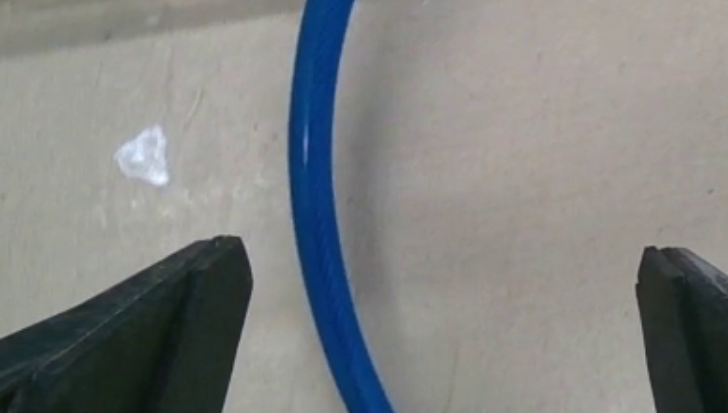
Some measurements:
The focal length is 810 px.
**which is nearer, the spot at 152,286 or the spot at 25,42
Tell me briefly.**
It's the spot at 152,286.

**Is the spot at 631,171 less than 10 cm away from where the picture was taken? Yes or no?**
No

**Depth reading at the spot at 503,29? Roughly is fine. Tell me briefly.**
The spot at 503,29 sits about 24 cm away.

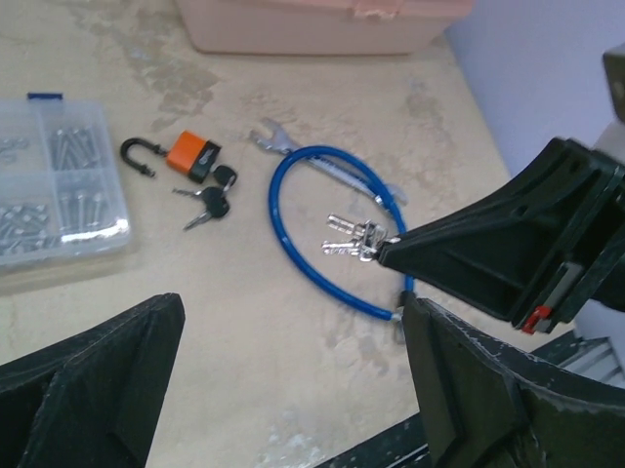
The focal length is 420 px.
**which is nearer, the spot at 361,378 or the spot at 488,28
Tell me briefly.**
It's the spot at 361,378.

**Is the spot at 282,128 less than 40 cm away from where the picture was taken? Yes or no?**
No

**Depth reading at the spot at 486,40? Roughly is fine. Tell me briefly.**
The spot at 486,40 sits about 78 cm away.

